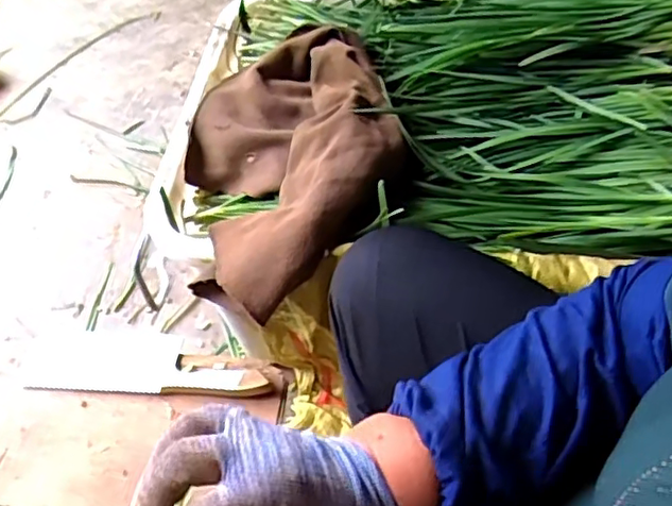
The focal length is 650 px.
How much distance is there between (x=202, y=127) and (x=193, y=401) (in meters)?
0.321

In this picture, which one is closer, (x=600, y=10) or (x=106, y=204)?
(x=600, y=10)

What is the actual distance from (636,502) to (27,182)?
127.9 cm

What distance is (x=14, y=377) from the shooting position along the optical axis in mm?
733

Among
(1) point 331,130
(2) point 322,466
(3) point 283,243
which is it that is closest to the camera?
(2) point 322,466

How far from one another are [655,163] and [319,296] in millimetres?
386

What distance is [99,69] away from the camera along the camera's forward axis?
1461mm

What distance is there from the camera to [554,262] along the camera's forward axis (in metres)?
0.628

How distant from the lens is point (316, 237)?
0.643 meters

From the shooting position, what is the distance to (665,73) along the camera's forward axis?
76.9 cm

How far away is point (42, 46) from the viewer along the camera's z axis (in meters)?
1.524

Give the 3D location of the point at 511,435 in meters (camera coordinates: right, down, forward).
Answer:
(0.105, 0.109, 0.386)

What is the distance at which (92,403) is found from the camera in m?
0.706

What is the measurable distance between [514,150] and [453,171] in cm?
7.4

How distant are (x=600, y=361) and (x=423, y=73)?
1.629ft

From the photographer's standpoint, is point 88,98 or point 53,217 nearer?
point 53,217

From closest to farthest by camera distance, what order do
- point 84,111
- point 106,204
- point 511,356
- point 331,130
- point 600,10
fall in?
point 511,356 → point 331,130 → point 600,10 → point 106,204 → point 84,111

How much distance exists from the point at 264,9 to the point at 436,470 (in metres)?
0.726

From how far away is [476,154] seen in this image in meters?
0.739

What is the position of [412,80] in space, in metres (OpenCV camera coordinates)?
(0.093, -0.209, 0.791)

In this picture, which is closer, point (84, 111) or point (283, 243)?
point (283, 243)

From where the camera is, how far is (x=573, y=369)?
38.5 cm

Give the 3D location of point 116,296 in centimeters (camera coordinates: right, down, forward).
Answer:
(-37.1, 7.3, 110.0)
